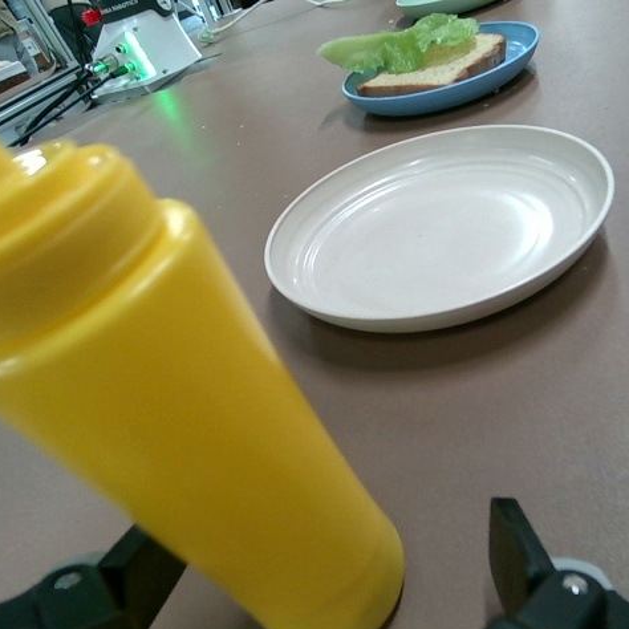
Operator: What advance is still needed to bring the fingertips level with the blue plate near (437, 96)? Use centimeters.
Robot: Roughly 30.2 centimeters.
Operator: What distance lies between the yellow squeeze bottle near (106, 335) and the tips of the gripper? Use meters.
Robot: roughly 0.112 meters
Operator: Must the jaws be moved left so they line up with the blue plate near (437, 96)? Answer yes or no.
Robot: No.
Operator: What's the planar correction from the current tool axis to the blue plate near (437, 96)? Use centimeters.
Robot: Right by 6.5 centimeters, up by 21.9 centimeters.
